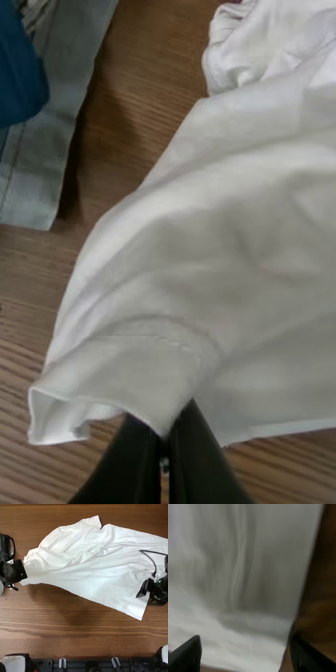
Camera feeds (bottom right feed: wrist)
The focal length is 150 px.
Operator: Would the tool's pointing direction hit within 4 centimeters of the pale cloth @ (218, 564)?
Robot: No.
